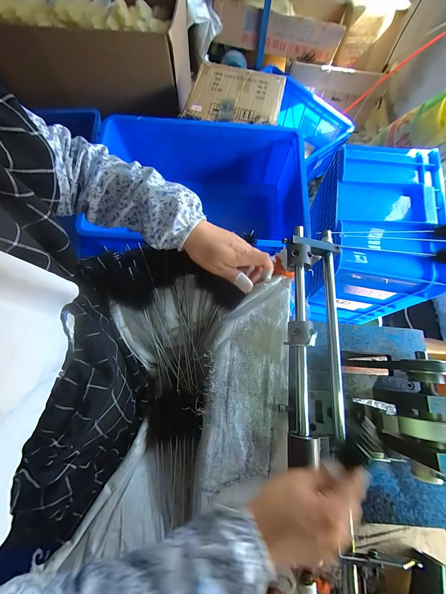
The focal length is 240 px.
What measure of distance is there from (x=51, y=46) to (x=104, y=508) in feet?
3.97

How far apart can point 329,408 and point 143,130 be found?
0.90 metres

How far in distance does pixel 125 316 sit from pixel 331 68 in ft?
5.77

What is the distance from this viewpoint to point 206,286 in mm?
433

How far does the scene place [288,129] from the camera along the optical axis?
713 mm

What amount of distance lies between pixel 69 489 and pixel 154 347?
23.2 cm

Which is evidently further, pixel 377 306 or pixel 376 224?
pixel 377 306

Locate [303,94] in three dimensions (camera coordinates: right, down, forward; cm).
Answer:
(45.1, -113.2, 126.3)

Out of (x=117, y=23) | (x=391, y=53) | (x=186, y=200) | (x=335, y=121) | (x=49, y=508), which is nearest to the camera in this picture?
(x=186, y=200)

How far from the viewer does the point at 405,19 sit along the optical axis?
1.23m

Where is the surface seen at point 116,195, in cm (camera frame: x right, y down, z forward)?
(-13.5, -13.0, 29.7)

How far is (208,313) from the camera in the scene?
1.553 ft

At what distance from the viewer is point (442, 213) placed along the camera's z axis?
576 millimetres

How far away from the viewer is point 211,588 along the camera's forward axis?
19.8cm

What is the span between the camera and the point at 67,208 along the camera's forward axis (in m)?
0.31

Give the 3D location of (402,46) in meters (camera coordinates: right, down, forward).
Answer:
(1.120, -1.567, 1.396)

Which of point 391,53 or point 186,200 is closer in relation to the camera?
point 186,200

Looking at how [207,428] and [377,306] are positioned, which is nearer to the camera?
[207,428]

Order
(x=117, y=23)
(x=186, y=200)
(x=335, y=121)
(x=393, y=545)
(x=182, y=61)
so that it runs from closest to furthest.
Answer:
(x=186, y=200)
(x=393, y=545)
(x=117, y=23)
(x=182, y=61)
(x=335, y=121)

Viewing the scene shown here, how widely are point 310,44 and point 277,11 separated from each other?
237mm

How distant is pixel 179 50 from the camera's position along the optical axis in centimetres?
94.3

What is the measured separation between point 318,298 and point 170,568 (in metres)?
0.73

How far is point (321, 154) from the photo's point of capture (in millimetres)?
1109
